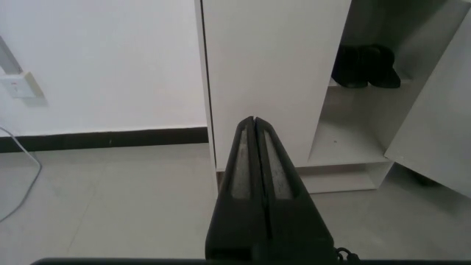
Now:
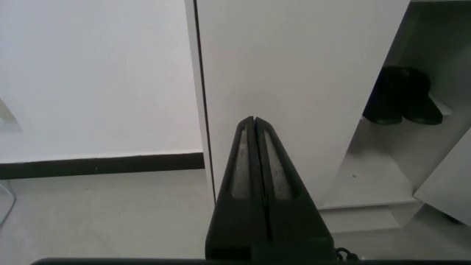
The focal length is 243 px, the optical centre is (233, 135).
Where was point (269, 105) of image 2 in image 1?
[257, 65]
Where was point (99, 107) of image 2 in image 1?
[115, 84]
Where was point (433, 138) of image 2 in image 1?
[397, 104]
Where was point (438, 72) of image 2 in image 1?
[400, 48]
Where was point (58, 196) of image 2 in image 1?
[78, 165]
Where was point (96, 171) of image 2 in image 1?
[110, 144]
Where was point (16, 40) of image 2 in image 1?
[50, 24]
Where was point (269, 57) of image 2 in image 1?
[255, 25]
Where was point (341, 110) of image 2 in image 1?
[313, 71]
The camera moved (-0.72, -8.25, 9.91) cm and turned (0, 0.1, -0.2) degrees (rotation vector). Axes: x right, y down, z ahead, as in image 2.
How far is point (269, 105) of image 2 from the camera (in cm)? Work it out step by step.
Same point in image 1: (257, 65)
Lens distortion: small
Corrected for the turn = (257, 65) rotated by (0, -0.1, 0.2) degrees = (257, 65)
Disparity in y = 65 - 105 = -40 px
Pixels from centre = 65 - 135 = -70 px
Depth = (focal length × move down - pixels from centre × move ahead) / disparity = (243 × (-8.25) - (-70) × 9.91) / (-40) = (-2004.75 - (-693.7)) / (-40) = -1311.05 / (-40) = 32.8 cm
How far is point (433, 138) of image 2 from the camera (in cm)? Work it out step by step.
Same point in image 1: (397, 104)
Lens distortion: small
Corrected for the turn = (397, 104) rotated by (0, -0.1, 0.2) degrees = (396, 105)
Disparity in x = 396 - 433 = -37 px
Pixels from centre = 396 - 233 = 163 px
Depth = (focal length × move right - pixels from centre × move ahead) / disparity = (243 × (-0.72) - 163 × 9.91) / (-37) = (-174.96 - 1615.33) / (-37) = -1790.29 / (-37) = 48.4 cm
